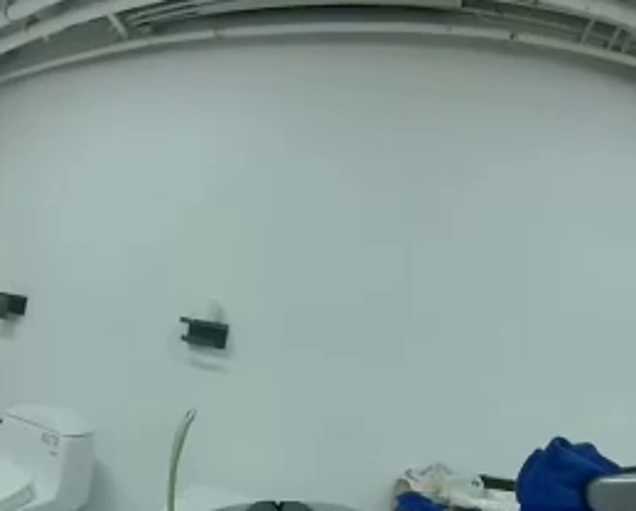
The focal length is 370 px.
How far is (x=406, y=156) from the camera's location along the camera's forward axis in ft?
4.671

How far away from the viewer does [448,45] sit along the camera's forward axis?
5.026 ft

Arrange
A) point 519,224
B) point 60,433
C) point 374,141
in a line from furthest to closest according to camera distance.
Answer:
point 374,141 > point 519,224 > point 60,433

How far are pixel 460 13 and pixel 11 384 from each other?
2.738 meters

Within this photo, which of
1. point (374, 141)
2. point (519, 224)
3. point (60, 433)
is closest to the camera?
point (60, 433)

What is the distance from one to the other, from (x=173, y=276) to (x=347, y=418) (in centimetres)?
87.4

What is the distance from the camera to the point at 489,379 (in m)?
1.184

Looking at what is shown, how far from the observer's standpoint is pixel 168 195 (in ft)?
4.969

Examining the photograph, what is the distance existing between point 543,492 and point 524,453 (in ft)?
3.899

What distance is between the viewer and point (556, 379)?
1.154m

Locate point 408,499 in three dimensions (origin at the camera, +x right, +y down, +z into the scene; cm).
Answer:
(28.4, 70.5, 93.1)

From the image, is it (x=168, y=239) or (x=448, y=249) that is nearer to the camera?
(x=448, y=249)

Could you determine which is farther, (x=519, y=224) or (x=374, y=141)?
(x=374, y=141)

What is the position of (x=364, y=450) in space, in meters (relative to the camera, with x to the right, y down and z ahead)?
(0.174, 0.671, 1.169)

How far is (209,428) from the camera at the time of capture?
1.249 m

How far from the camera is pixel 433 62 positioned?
1518mm

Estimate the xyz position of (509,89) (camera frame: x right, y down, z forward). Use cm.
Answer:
(78.8, -70.1, 144.8)

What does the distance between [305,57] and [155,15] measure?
31.41 inches

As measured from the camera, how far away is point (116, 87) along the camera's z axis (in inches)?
67.89

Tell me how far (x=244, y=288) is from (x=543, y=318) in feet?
3.594

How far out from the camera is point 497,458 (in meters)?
1.108

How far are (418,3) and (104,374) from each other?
207.7 centimetres

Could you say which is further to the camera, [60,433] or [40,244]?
[40,244]
